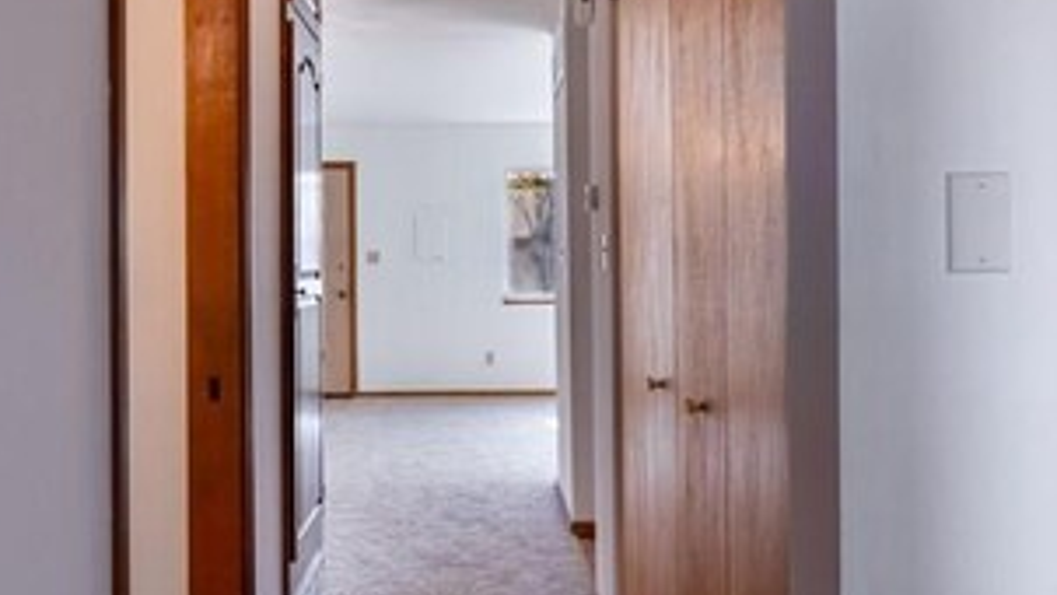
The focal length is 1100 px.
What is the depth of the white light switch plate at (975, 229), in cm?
121.7
